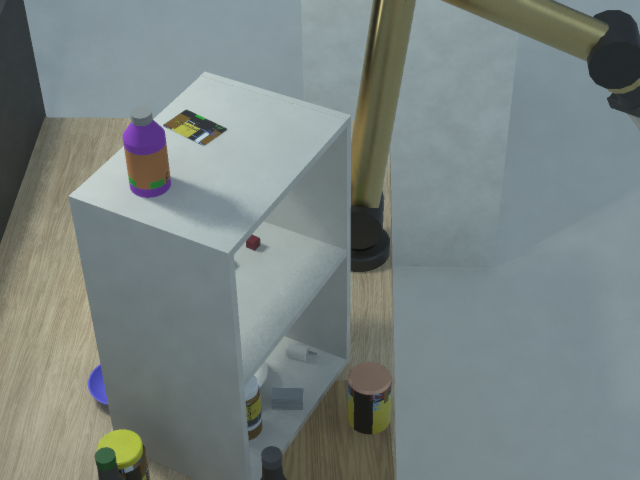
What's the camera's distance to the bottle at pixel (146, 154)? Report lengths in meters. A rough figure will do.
roughly 1.7 meters

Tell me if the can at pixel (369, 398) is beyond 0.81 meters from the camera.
yes

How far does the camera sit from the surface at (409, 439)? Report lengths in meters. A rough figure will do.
roughly 3.0 meters

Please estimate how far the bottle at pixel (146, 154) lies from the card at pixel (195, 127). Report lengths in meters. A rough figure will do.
roughly 0.2 meters

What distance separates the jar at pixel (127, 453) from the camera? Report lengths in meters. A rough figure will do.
roughly 1.9 meters

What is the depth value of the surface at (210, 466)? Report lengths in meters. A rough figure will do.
roughly 2.0 meters

